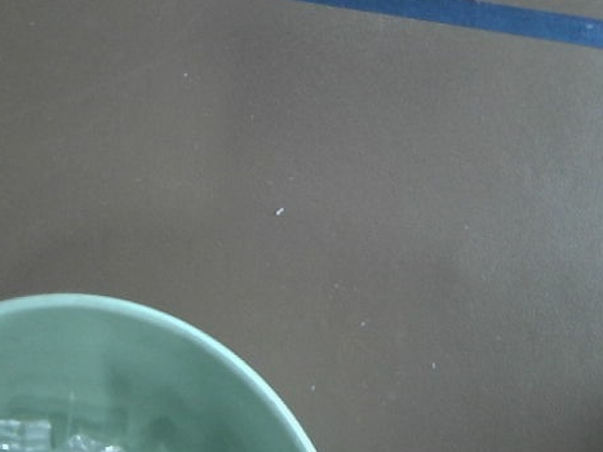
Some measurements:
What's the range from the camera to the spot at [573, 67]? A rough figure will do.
21 centimeters from the camera.
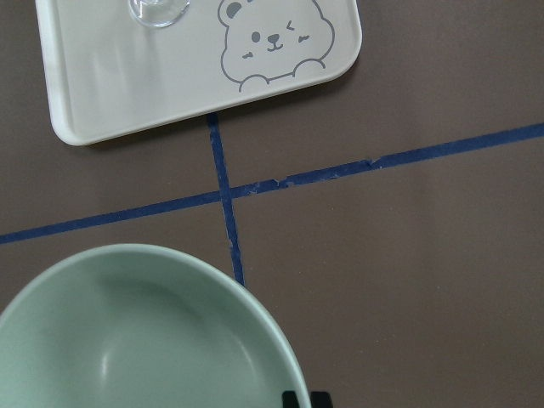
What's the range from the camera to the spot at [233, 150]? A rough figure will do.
36 centimeters from the camera.
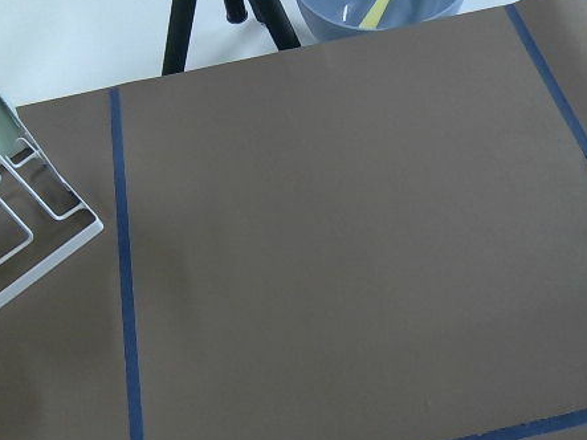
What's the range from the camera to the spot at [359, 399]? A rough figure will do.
43 centimeters from the camera.
